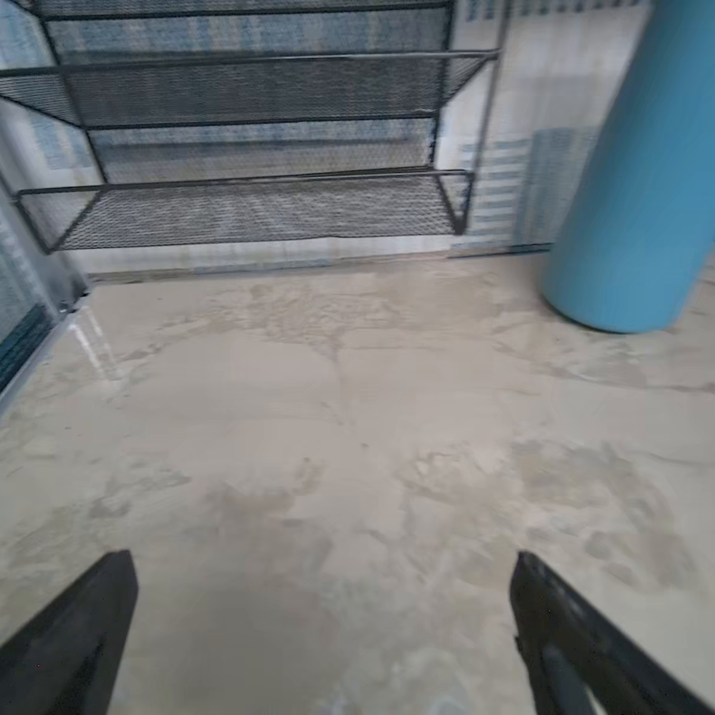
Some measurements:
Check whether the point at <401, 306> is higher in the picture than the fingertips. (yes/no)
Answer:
yes
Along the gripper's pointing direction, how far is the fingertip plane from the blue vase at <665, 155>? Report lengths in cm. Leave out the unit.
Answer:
20.1
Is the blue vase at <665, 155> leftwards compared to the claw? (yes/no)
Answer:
no
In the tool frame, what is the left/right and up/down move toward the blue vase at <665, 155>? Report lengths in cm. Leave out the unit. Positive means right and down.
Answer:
(21.5, -7.5)
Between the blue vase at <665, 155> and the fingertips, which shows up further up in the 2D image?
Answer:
the blue vase at <665, 155>
